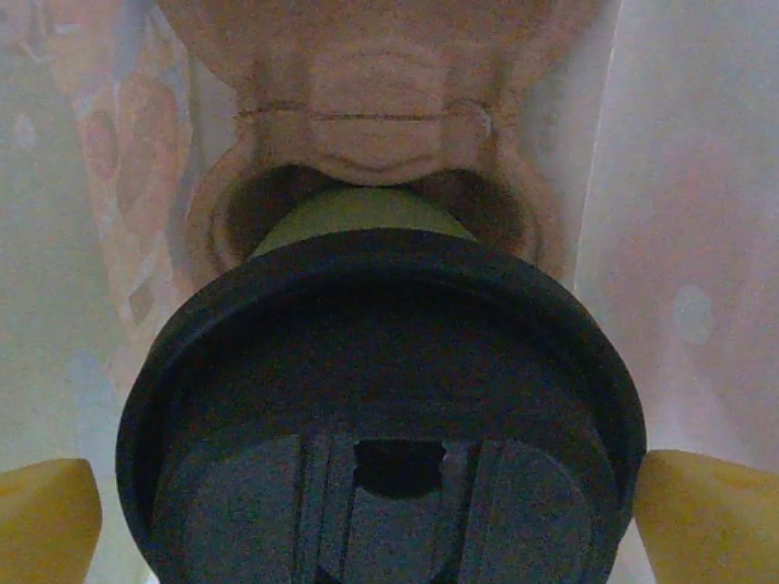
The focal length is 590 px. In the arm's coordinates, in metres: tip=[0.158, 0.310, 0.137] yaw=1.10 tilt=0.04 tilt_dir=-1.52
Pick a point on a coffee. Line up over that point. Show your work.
Coffee: at (382, 426)
Where the gripper would land: (368, 483)
Offset right in the picture ≈ 0.003 m
Offset up in the picture ≈ 0.018 m
Picture right, in the arm's axes = (cos(yaw), sin(yaw)) = (cos(1.10), sin(1.10)) = (0.454, 0.891)
Picture up, in the arm's axes = (-sin(yaw), cos(yaw)) = (-0.891, 0.454)
Move = offset right * picture right + offset up * picture up = 0.003 * (0.454, 0.891) + 0.018 * (-0.891, 0.454) = (-0.015, 0.011) m
Target = tip + move = (0.158, 0.310) + (-0.015, 0.011) = (0.143, 0.321) m
Length of the move = sqrt((-0.015)^2 + 0.011^2) = 0.019 m
Lined up already (within 0.02 m)? 0.019 < 0.02, so yes
